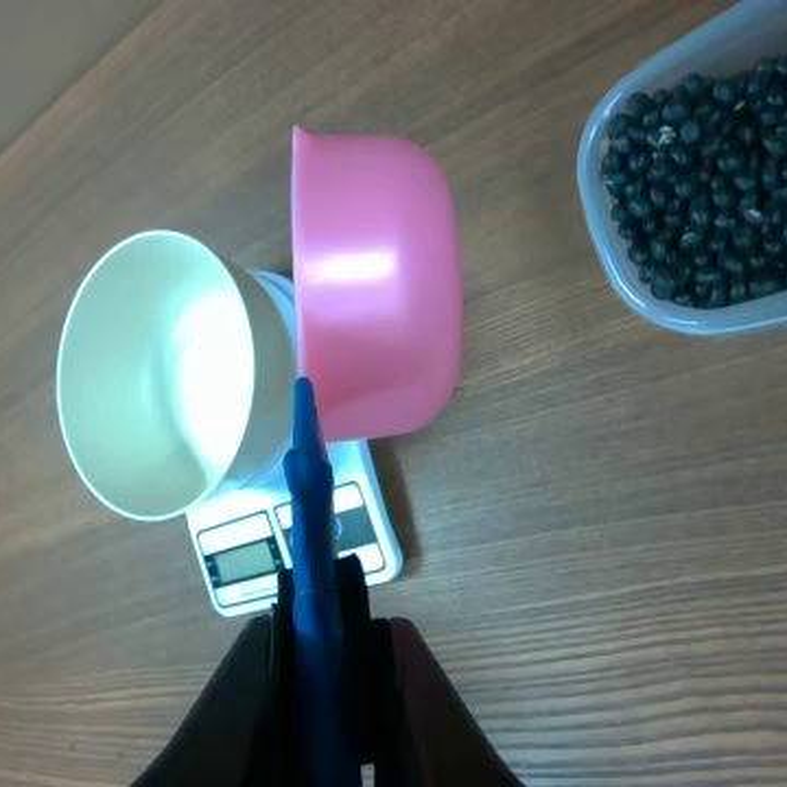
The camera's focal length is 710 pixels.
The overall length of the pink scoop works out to 63 millimeters.
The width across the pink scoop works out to 34 millimeters.
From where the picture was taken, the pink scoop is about 137 millimeters away.
